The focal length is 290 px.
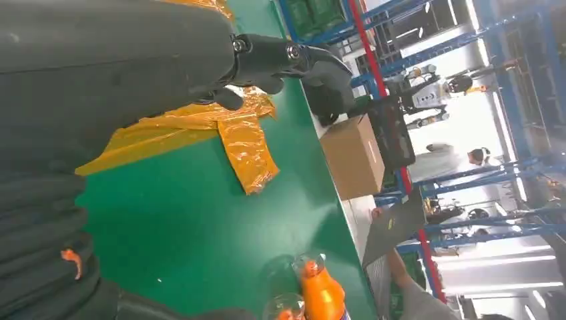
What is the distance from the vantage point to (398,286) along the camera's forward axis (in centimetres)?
128.5

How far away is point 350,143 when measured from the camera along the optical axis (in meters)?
0.883

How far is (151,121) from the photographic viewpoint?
331 mm
